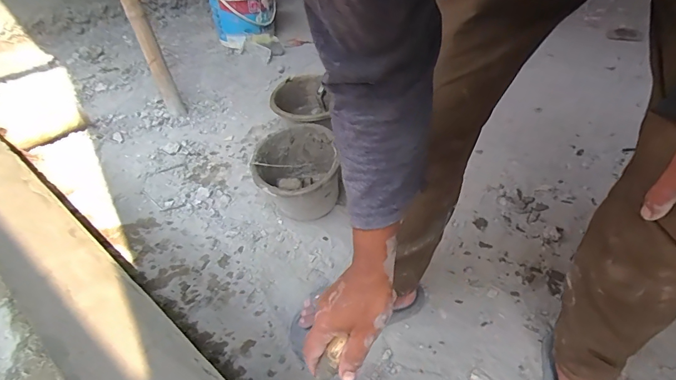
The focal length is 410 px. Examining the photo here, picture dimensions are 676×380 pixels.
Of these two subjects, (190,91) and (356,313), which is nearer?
(356,313)

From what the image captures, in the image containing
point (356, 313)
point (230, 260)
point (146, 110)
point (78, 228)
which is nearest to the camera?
point (356, 313)

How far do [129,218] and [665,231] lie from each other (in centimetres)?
106.4

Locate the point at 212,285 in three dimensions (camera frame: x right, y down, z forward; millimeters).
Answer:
(-266, 204, 868)

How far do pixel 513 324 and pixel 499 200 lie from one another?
0.359m

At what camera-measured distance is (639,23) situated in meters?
1.857

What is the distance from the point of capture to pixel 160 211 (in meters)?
1.063

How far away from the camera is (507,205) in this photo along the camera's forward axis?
1.038 metres

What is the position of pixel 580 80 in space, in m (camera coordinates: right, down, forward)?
(0.868, -0.391, 1.463)

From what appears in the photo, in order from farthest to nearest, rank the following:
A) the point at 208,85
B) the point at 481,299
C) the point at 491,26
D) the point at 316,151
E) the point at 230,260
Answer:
the point at 208,85 > the point at 316,151 > the point at 230,260 > the point at 481,299 > the point at 491,26

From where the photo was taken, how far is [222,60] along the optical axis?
6.020ft

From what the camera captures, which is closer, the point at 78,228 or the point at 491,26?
the point at 491,26

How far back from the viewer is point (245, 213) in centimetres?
106.1

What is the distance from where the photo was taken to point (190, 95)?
155.8 cm

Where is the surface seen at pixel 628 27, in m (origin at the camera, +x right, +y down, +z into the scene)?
(1.337, -0.748, 1.881)

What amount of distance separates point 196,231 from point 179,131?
49.1 cm

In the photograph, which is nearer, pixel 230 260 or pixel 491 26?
pixel 491 26

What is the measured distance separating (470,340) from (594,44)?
156.9 centimetres

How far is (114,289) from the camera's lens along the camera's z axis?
600mm

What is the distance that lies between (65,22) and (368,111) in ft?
6.700

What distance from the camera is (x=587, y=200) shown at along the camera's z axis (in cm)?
103.3

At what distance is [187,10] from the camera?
7.647 feet

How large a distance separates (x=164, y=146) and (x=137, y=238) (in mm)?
386
